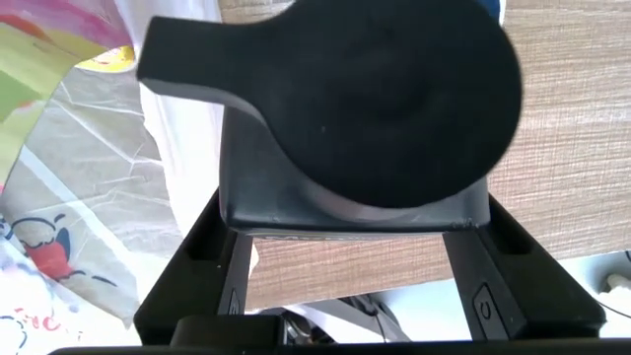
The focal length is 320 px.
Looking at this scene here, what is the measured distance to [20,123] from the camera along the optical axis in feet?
0.640

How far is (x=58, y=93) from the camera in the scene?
0.649ft

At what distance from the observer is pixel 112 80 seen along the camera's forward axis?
0.196 metres

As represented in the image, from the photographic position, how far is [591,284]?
1002mm

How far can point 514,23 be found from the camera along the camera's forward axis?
20.3 cm

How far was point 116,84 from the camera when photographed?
19.7 cm

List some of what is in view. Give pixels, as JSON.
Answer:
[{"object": "bag", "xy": [108, 169]}]
